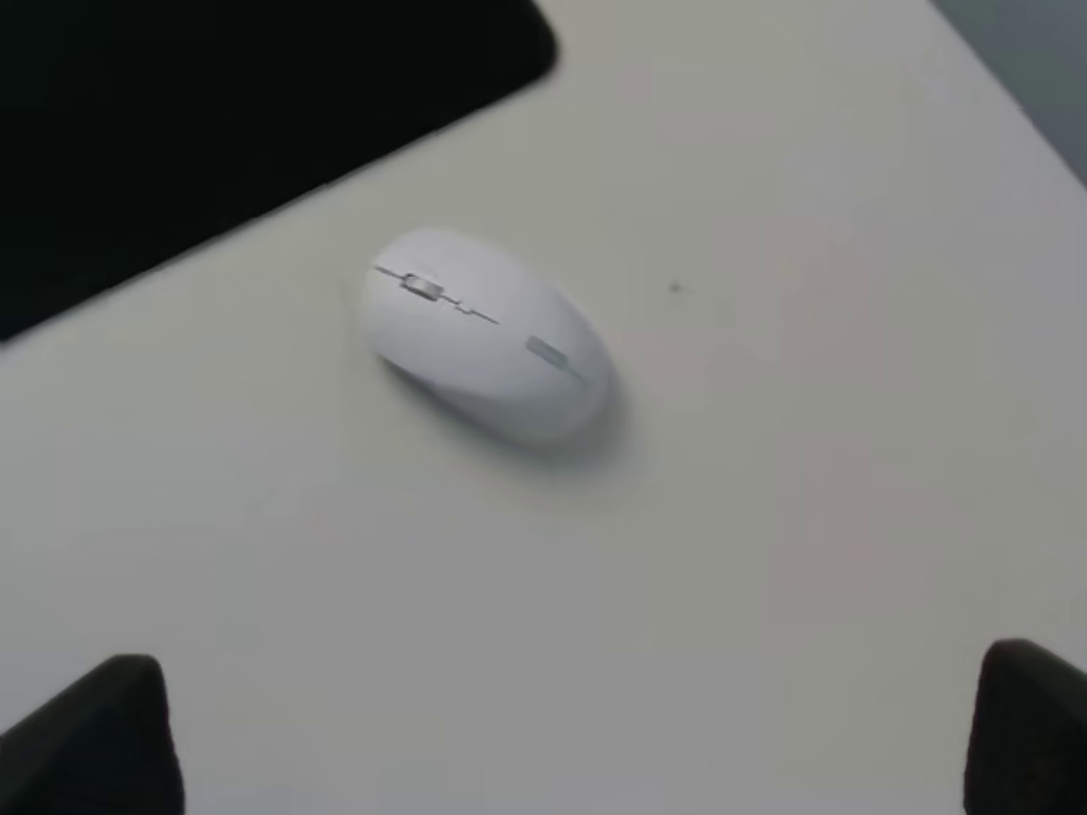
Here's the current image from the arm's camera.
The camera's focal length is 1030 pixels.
range to the mouse	40.1 centimeters
the mouse width estimate	6.6 centimeters
the mouse tip-to-tip length	11.4 centimeters
